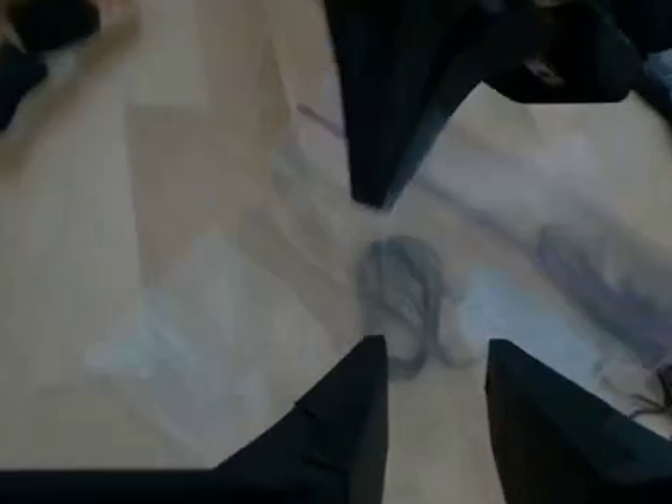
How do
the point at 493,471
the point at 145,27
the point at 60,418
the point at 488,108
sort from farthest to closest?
1. the point at 488,108
2. the point at 145,27
3. the point at 493,471
4. the point at 60,418

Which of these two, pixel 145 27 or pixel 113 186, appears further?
pixel 145 27

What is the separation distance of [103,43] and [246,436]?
0.211 m

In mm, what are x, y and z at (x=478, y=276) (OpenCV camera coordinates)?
(78, 13, 290)

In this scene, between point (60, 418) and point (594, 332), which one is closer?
point (60, 418)

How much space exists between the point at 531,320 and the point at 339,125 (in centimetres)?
15.5

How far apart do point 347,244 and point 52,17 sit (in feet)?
0.589

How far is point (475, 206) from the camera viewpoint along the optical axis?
313 mm

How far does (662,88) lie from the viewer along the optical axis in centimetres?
41.4

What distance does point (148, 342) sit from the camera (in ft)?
0.750

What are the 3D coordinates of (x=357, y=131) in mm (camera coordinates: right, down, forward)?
(8, -40, 183)

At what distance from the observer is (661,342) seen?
29.9 centimetres

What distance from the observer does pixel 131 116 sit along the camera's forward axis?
0.279 m

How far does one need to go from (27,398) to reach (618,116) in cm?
41.3

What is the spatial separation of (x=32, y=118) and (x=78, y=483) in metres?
0.262

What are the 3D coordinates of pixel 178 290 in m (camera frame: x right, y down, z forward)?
(-0.068, 0.017, 0.242)

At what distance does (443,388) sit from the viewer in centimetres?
25.3

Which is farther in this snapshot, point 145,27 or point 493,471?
point 145,27

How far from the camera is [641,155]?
15.11 inches

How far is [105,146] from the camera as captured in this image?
10.52 inches

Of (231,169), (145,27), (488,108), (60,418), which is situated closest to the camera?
(60,418)

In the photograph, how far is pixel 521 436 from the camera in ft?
0.249

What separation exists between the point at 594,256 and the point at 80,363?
283mm
